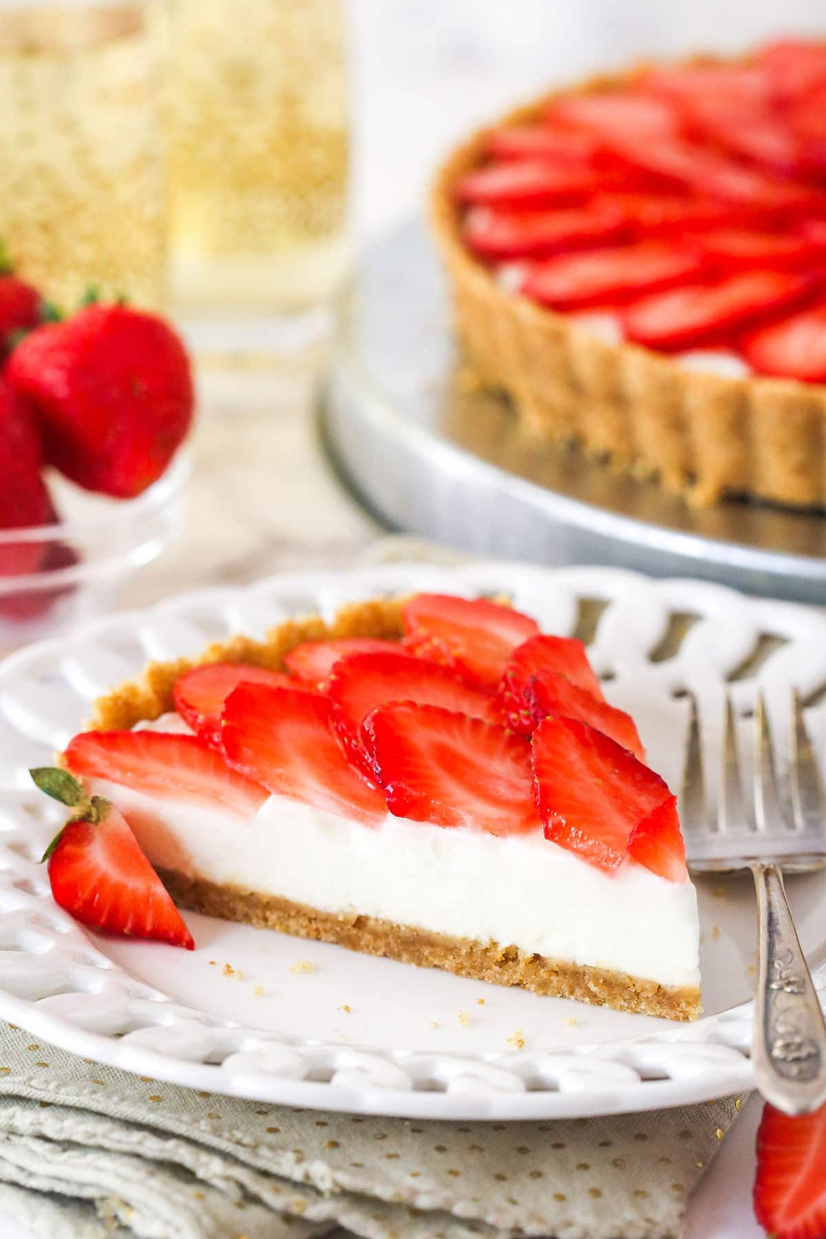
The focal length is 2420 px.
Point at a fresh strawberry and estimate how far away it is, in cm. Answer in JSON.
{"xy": [165, 768], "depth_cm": 43.0}
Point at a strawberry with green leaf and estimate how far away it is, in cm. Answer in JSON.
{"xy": [105, 867], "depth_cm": 41.3}
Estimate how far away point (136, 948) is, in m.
0.412
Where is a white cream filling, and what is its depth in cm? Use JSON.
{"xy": [431, 879], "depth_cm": 42.1}
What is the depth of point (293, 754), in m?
0.422
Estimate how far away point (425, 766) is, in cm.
41.2
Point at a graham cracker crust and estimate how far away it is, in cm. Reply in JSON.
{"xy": [435, 948], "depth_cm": 42.2}
